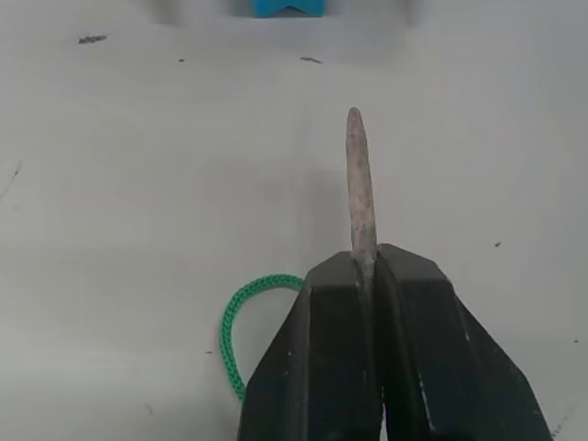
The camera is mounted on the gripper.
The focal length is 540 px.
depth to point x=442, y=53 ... 15 cm
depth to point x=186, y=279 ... 11 cm
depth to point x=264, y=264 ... 12 cm
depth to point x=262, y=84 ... 14 cm
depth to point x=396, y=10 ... 16 cm
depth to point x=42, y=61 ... 14 cm
